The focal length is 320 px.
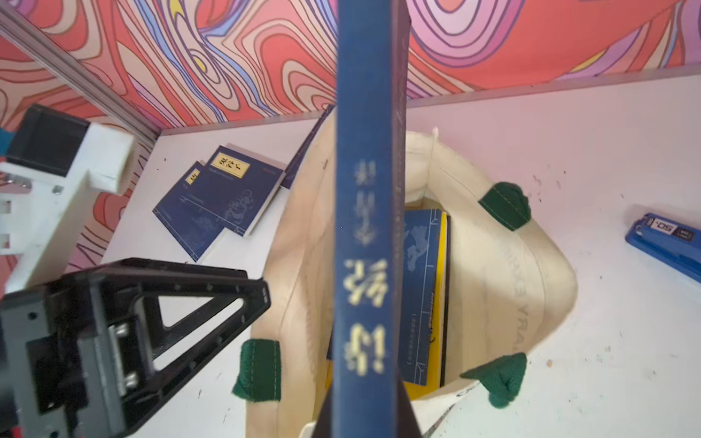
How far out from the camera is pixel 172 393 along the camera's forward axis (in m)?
0.166

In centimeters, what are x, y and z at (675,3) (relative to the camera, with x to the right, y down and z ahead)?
(44.1, -27.2, 38.1)

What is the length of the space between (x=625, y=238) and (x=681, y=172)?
128 mm

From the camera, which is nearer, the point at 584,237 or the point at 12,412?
the point at 12,412

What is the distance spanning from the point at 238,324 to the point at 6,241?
11.7 centimetres

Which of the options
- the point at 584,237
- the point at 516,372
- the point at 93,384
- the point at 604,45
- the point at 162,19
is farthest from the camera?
the point at 162,19

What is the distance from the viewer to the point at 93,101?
27.63 inches

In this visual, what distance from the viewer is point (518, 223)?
0.894 feet

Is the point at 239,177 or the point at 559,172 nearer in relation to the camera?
the point at 559,172

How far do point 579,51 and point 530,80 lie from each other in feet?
0.250

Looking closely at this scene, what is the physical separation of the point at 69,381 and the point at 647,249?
20.78 inches

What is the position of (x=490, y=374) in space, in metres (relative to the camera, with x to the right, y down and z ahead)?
(0.092, 0.095, 0.208)

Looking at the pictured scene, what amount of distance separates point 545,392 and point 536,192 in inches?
9.57

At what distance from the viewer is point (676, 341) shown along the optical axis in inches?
13.03

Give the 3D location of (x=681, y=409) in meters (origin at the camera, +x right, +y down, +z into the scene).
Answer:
(0.339, 0.181, 0.311)

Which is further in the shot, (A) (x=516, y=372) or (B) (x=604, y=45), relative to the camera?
(B) (x=604, y=45)

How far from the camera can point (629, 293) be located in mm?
362

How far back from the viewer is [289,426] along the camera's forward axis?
0.868 feet

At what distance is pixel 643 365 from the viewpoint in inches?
13.11

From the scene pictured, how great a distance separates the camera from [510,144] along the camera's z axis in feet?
1.615

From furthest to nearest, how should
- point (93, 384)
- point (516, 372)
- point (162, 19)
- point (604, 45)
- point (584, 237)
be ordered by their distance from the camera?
point (162, 19)
point (604, 45)
point (584, 237)
point (516, 372)
point (93, 384)

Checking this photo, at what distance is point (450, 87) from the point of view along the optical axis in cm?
55.6

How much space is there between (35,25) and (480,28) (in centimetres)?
80.1
